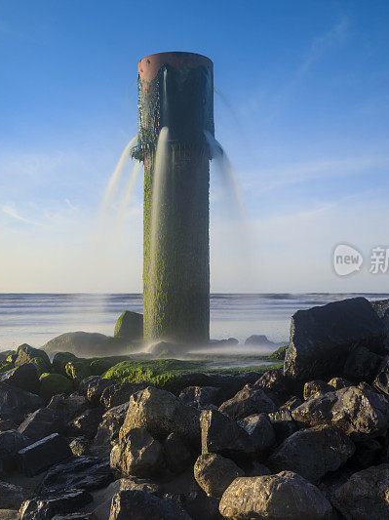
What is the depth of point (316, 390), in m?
4.26
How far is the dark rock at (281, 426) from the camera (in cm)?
371.1
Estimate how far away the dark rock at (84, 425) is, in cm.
478.1
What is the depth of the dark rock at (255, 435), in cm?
353.9
